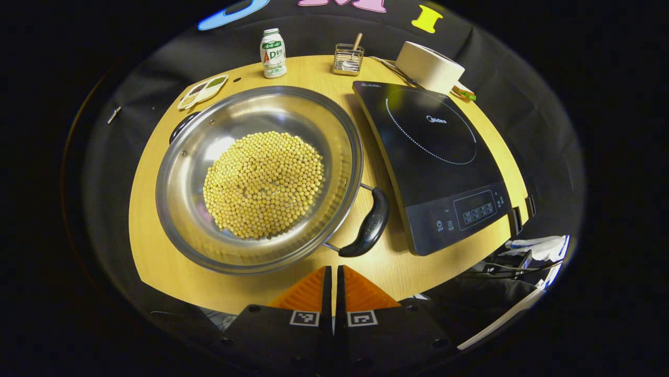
how far away is the surface at [405, 188] from the camera in this shot
~7.4 inches

Along the viewing direction, how far away is the surface at [343, 145]?
~7.7 inches

Please tell me the depth of the surface at [379, 130] as seen from the camera.
~8.5 inches

